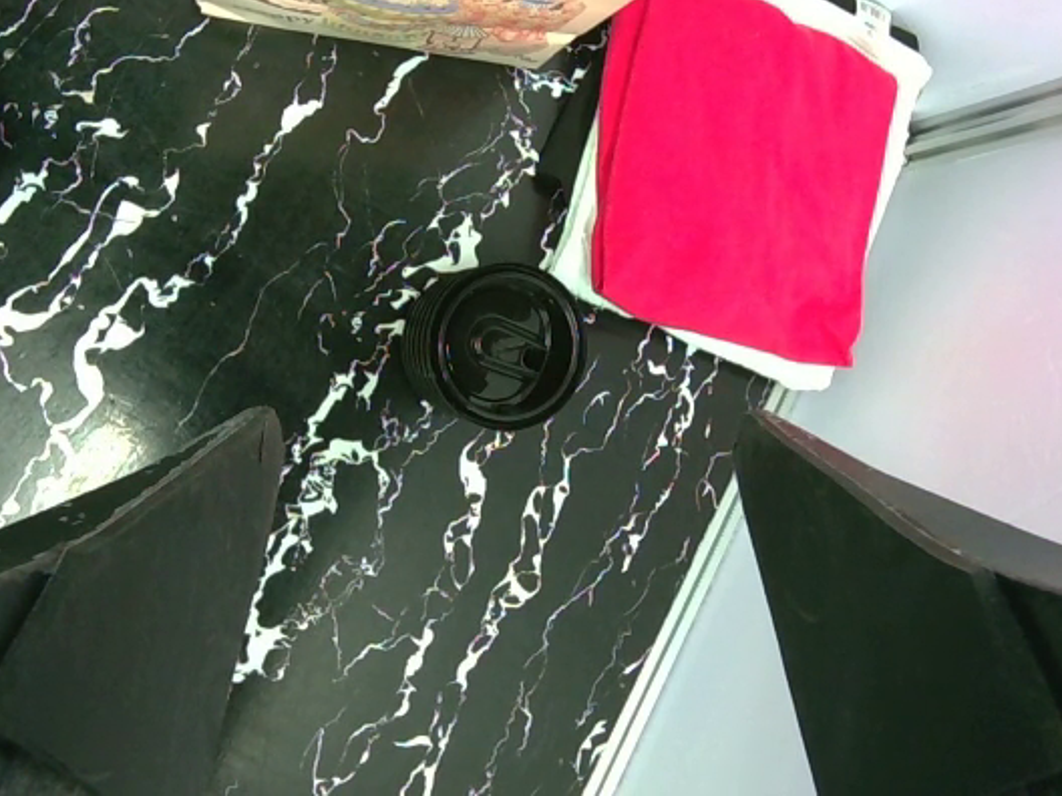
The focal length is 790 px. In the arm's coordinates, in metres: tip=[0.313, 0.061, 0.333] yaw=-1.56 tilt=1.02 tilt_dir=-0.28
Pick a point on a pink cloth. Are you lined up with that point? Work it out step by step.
Pink cloth: at (745, 121)
Where the gripper would land, going straight down: (272, 402)
Offset right in the image ≈ 0.288 m
Offset up in the image ≈ 0.180 m
Image right, in the arm's axes = (cos(yaw), sin(yaw)) = (cos(-1.56), sin(-1.56)) = (0.011, -1.000)
Image up, in the arm's axes = (-sin(yaw), cos(yaw)) = (1.000, 0.011)
Move = offset right × image right + offset up × image up = 0.288 × (0.011, -1.000) + 0.180 × (1.000, 0.011) = (0.183, -0.286) m
New position = tip + move = (0.313, 0.061) + (0.183, -0.286) = (0.496, -0.225) m
Distance to move = √(0.183² + (-0.286)²) = 0.340 m
Lined up (within 0.02 m)? 0.340 ≥ 0.02, so no
